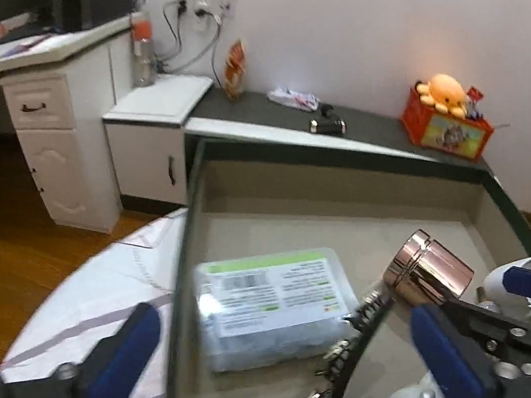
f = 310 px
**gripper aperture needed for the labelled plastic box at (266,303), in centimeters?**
Approximately 6.3 centimeters.

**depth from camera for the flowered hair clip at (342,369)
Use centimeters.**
About 14.2 centimeters.

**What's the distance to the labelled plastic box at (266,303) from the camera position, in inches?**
It's roughly 6.4 inches from the lens.

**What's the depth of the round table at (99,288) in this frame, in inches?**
It's roughly 7.4 inches from the lens.

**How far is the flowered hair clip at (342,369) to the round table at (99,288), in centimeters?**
About 16.7 centimeters.

